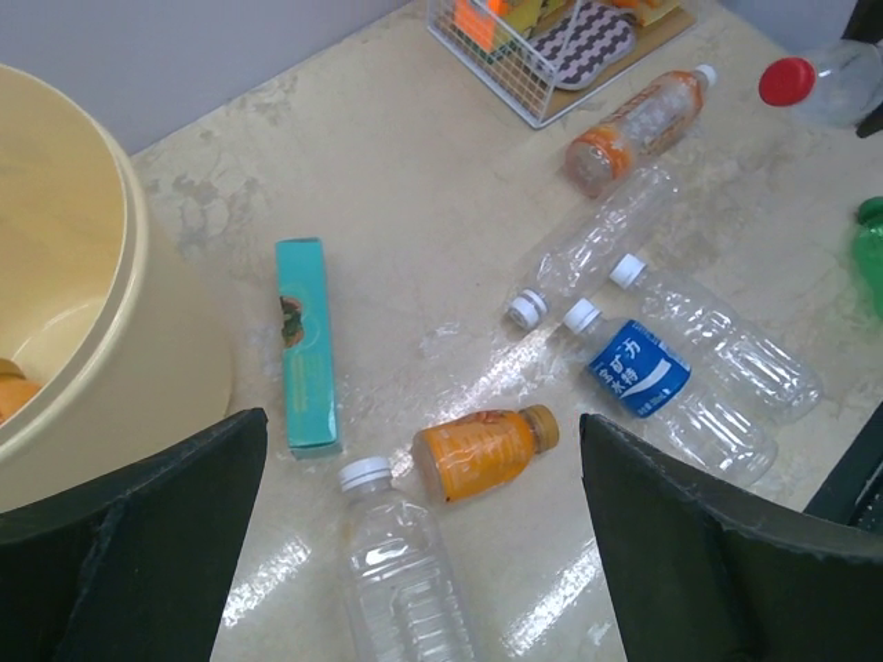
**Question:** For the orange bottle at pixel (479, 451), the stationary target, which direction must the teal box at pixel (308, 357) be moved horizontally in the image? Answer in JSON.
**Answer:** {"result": "right"}

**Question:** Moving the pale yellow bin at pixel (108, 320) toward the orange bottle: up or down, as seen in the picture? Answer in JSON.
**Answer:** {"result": "down"}

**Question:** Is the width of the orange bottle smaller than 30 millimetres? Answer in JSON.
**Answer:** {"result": false}

